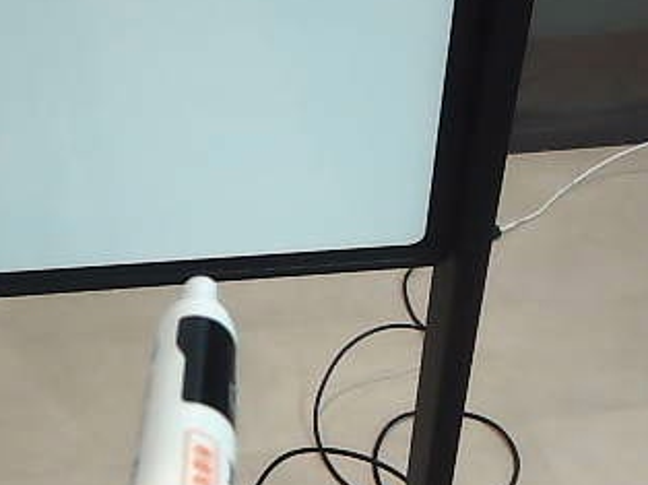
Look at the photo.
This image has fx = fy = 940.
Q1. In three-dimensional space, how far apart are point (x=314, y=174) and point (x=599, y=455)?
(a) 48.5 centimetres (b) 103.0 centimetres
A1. (b)

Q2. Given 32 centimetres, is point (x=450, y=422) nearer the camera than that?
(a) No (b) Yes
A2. (a)

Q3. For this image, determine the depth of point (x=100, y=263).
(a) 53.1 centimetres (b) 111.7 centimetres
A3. (a)

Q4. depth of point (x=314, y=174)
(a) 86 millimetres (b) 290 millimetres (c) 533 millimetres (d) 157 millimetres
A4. (c)

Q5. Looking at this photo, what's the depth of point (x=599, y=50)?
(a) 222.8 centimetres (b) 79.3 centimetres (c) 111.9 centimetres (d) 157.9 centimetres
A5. (a)

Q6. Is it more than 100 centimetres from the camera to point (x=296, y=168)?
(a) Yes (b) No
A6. (b)

